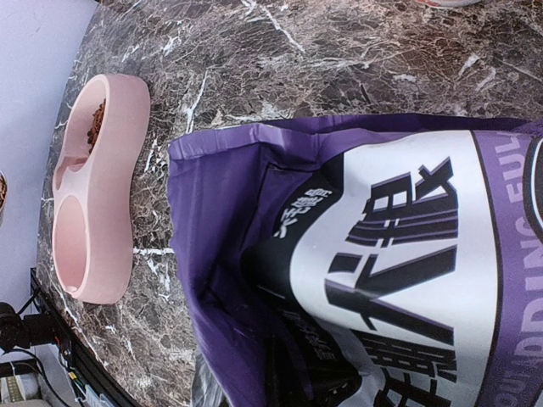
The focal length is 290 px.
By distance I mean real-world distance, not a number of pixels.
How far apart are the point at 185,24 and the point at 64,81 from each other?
0.441 meters

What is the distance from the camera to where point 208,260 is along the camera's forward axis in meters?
0.084

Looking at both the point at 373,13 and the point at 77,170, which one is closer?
the point at 373,13

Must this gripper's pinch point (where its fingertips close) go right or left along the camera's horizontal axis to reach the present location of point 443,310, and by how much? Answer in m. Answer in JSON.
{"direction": "right", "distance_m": 0.040}

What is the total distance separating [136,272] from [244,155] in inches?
10.12

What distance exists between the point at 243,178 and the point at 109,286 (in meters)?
0.275

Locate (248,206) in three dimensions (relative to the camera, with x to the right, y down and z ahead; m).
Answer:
(-0.005, 0.001, 0.101)

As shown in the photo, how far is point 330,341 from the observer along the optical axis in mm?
81

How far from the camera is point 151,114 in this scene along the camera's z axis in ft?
1.022

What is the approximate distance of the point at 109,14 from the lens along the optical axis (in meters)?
0.450

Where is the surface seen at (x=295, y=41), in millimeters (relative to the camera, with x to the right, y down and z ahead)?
(27, -138, 220)

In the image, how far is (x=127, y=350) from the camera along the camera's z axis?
30.8 centimetres

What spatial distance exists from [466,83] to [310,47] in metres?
0.124

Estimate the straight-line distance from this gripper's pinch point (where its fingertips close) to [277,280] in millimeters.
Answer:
33

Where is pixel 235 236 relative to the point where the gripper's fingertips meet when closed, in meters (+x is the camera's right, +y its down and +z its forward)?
(-0.010, -0.041, 0.001)

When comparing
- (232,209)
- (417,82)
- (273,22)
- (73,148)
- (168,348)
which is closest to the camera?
(232,209)

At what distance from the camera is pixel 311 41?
0.212 metres

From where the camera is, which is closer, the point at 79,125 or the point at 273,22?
the point at 273,22

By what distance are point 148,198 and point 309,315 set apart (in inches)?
10.38

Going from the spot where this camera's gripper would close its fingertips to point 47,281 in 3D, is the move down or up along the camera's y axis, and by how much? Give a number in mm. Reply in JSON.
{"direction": "down", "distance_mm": 111}

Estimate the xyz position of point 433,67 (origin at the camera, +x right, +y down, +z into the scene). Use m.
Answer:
(0.117, -0.094, 0.161)

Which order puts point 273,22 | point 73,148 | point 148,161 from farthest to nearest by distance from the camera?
1. point 73,148
2. point 148,161
3. point 273,22

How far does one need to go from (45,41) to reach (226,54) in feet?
1.880

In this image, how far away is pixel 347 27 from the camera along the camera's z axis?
19.6cm

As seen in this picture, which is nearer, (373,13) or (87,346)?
(373,13)

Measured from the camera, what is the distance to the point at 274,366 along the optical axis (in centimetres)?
7.3

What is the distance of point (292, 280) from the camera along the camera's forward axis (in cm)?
7.8
